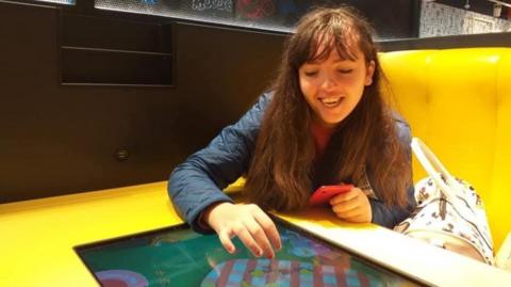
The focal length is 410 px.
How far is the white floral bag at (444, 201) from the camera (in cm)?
78.5
